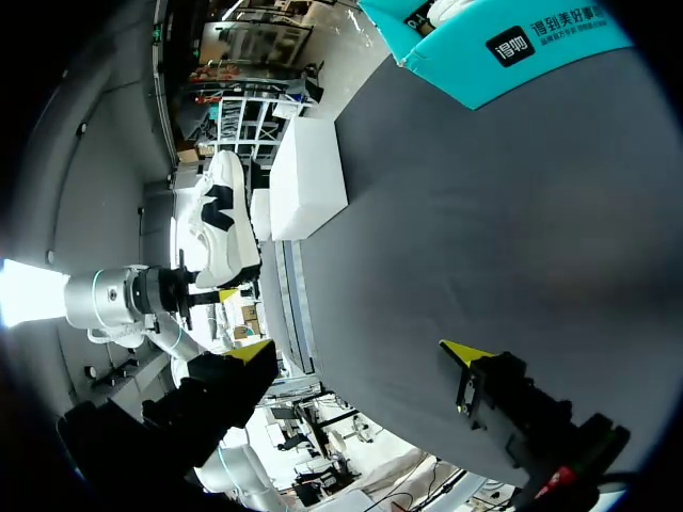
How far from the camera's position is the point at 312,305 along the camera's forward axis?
0.931 metres

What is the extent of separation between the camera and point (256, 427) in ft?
12.433

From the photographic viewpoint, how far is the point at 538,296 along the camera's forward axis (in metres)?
0.218

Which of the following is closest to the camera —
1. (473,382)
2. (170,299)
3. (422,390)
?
(473,382)

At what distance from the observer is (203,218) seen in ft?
0.993

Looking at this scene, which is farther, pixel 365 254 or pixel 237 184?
pixel 365 254

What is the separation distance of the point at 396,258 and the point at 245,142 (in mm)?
4186

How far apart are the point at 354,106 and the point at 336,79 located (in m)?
2.418

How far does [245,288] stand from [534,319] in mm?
4348

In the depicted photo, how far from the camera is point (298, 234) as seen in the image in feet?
2.622

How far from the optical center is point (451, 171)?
317mm

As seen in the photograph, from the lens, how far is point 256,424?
12.579 ft

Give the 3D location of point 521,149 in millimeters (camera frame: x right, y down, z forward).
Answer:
(218, -150, 210)

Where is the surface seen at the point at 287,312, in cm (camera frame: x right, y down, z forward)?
(-46.0, 32.6, 140.2)

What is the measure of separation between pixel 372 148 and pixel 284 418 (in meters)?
2.341

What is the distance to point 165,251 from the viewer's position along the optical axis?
340.8cm

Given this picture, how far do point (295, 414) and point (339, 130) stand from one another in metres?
2.423

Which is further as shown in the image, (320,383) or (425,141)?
(320,383)

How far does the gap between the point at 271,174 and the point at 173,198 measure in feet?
15.990

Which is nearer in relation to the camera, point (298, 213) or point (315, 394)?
point (298, 213)

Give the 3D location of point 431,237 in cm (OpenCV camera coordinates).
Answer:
(12.8, -4.4, 37.1)

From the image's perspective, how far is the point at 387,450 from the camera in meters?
1.864

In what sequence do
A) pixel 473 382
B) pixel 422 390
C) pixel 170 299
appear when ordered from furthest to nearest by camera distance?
pixel 422 390, pixel 170 299, pixel 473 382
